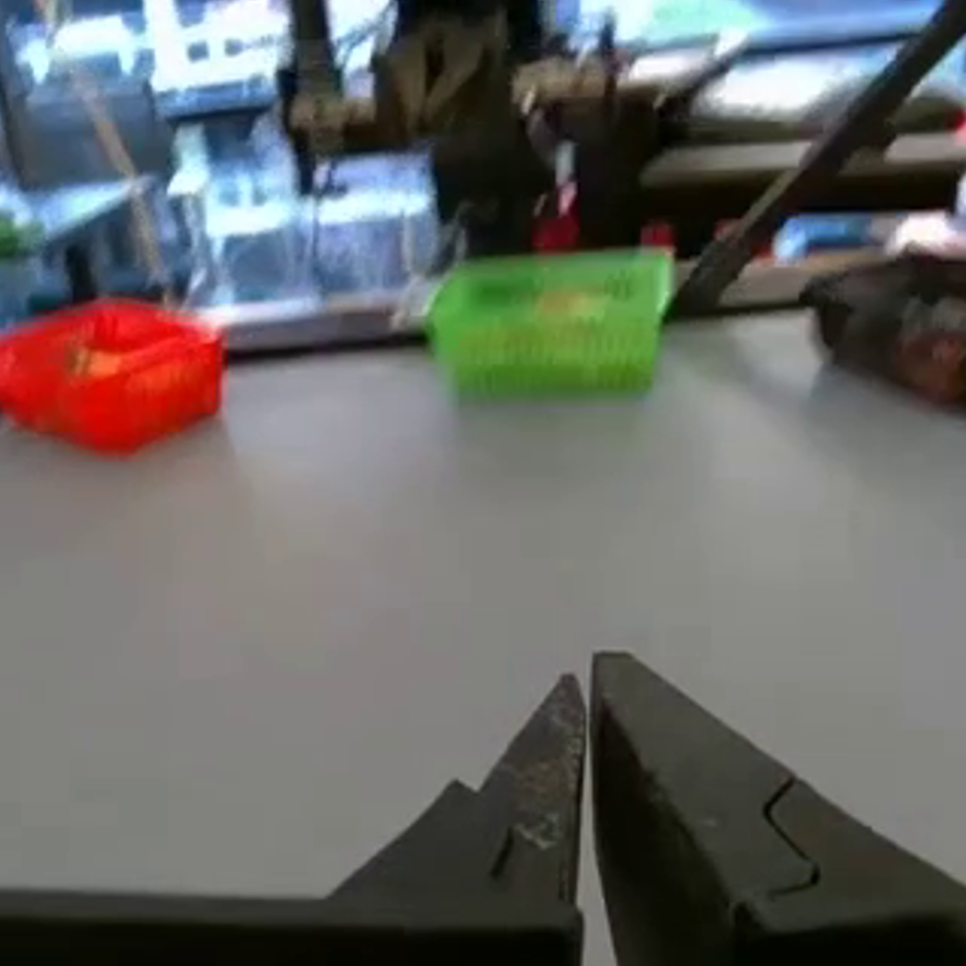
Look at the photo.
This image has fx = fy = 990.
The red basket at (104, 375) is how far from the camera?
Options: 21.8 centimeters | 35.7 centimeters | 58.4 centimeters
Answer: 58.4 centimeters
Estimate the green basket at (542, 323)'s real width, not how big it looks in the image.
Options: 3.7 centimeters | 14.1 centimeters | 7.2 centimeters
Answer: 14.1 centimeters
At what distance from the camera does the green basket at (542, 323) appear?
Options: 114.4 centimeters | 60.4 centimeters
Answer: 60.4 centimeters
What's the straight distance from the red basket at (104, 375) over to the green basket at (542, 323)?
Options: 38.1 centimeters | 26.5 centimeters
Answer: 26.5 centimeters
